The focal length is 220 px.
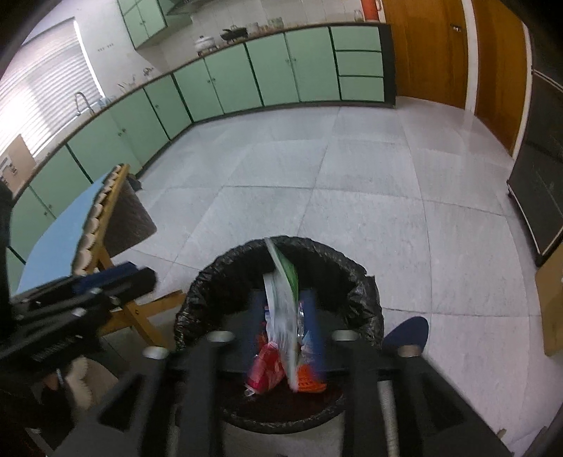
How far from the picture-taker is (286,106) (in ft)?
5.629

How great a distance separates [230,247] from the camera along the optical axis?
0.835 metres

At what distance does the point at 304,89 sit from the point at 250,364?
1.999 meters

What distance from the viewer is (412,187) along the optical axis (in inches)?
32.55

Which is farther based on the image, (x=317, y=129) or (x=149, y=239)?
(x=317, y=129)

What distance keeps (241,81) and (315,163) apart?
132.3 cm

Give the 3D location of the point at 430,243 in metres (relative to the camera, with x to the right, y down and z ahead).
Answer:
(0.535, 0.013, 0.645)

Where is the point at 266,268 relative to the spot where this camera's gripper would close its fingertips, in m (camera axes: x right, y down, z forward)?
(-0.031, 0.020, 0.300)

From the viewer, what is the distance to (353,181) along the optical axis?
922mm

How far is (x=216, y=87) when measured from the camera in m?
1.699

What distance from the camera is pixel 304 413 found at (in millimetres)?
233

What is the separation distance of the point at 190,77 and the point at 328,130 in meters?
1.620

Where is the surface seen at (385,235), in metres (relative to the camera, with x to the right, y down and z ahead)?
(0.373, -0.017, 0.713)

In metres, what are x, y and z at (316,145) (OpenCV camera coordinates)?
(0.207, -0.565, 1.190)

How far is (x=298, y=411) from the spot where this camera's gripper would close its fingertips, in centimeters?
25.7

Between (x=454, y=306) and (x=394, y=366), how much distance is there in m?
0.670

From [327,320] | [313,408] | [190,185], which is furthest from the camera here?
[190,185]

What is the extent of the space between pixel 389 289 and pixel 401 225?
268mm

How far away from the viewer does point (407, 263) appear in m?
0.626

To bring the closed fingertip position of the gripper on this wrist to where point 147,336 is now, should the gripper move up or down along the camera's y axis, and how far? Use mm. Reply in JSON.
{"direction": "down", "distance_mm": 179}

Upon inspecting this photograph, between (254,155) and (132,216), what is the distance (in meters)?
0.930

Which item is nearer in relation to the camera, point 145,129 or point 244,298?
point 244,298

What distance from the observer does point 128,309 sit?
35.5 cm

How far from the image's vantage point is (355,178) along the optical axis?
931 mm

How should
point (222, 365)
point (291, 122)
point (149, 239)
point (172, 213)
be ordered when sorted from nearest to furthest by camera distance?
point (222, 365) < point (149, 239) < point (172, 213) < point (291, 122)

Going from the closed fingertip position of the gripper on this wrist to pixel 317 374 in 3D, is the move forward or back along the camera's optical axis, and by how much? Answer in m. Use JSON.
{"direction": "back", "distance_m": 0.063}

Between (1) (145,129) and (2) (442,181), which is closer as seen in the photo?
(2) (442,181)
